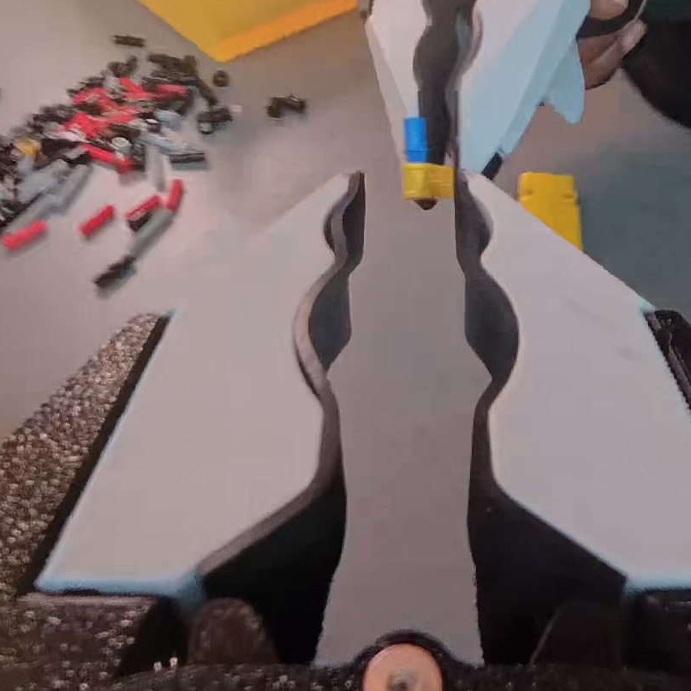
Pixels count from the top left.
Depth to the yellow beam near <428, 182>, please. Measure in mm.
I'd say 157 millimetres.
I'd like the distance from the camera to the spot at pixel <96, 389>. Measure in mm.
The spot at pixel <96, 389> sits about 89 millimetres away.
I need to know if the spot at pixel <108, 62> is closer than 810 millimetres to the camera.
Yes
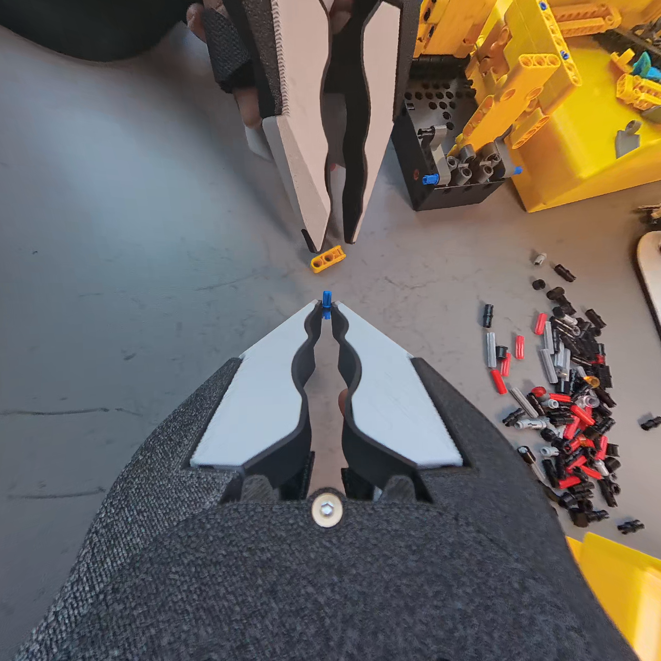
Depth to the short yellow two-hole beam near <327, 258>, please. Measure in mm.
I'd say 174 millimetres.
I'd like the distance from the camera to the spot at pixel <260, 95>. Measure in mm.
The spot at pixel <260, 95> sits about 111 millimetres away.
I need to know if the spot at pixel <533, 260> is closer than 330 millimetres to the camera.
Yes
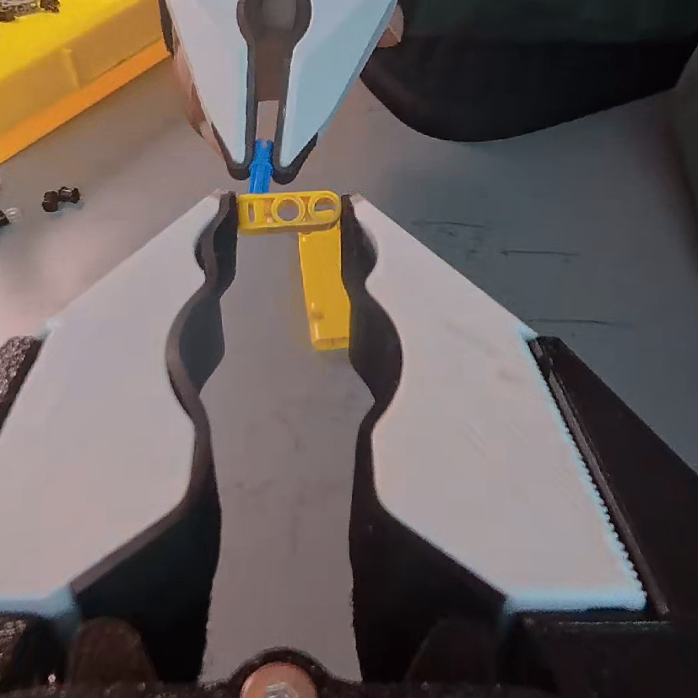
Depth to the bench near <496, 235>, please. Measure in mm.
I'd say 296 millimetres.
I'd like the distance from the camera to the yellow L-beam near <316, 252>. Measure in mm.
The yellow L-beam near <316, 252> sits about 282 millimetres away.
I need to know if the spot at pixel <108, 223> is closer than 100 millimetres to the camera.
No
